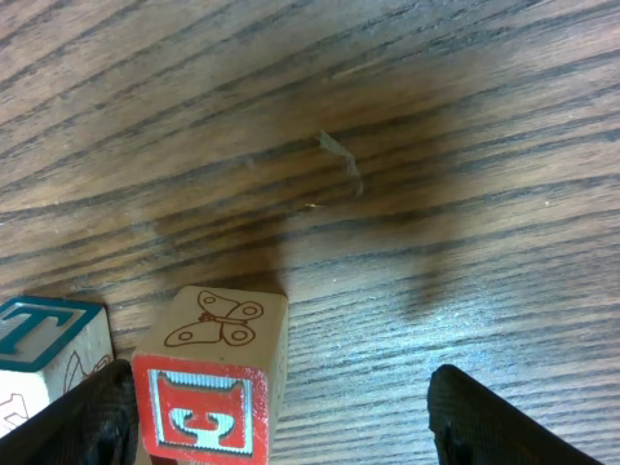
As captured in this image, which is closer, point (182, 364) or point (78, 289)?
point (182, 364)

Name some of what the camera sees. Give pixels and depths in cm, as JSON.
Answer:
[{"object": "teal-lettered whitish cube", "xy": [13, 364], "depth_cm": 9.4}, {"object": "red-printed cube", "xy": [207, 394], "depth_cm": 8.5}]

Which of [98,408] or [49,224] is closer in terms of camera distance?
[98,408]

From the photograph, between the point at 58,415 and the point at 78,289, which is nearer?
the point at 58,415

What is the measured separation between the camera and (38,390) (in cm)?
9.5

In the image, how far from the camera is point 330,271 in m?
0.109

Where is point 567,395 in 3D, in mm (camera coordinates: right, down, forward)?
(70, 44, 116)

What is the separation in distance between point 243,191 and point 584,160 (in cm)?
7.8

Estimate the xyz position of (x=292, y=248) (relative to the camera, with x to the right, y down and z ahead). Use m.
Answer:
(-0.005, 0.004, 0.108)

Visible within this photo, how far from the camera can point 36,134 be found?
103 millimetres

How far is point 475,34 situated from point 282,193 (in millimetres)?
54

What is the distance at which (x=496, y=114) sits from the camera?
9.2cm

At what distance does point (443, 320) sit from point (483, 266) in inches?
0.70

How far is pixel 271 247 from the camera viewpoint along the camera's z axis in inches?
4.27

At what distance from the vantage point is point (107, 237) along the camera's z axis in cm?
11.2

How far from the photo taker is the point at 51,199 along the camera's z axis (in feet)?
0.360

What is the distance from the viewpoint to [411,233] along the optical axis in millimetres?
104

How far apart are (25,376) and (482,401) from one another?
0.321ft
